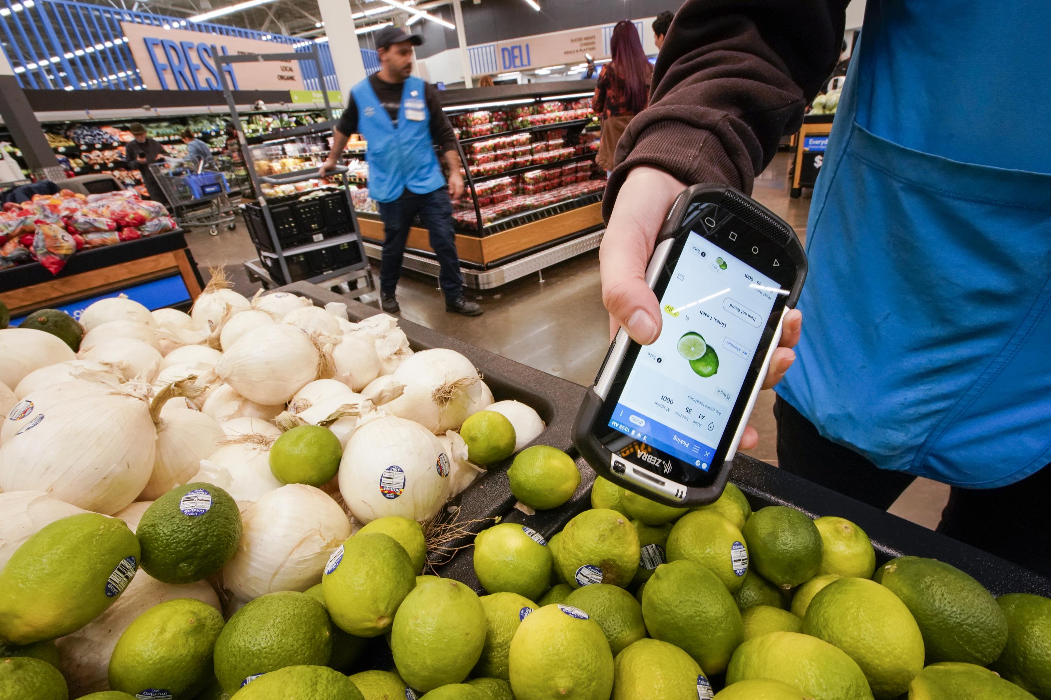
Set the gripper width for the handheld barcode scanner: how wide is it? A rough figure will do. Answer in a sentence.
To fit around the handheld barcode scanner, the fingers should spread 8cm.

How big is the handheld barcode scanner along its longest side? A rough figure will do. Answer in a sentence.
A ruler laid along the handheld barcode scanner would read about 16cm.

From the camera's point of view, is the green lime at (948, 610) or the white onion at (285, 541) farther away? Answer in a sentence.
Measured from the camera, the farther of the white onion at (285, 541) and the green lime at (948, 610) is the white onion.

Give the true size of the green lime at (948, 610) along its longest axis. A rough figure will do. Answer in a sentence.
The true length of the green lime at (948, 610), not its pixel size, is 6cm.

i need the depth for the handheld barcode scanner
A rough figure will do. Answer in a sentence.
The handheld barcode scanner has a depth from the camera of 29cm.

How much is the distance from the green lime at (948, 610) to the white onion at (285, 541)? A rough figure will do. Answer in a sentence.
The distance from the green lime at (948, 610) to the white onion at (285, 541) is 32cm.

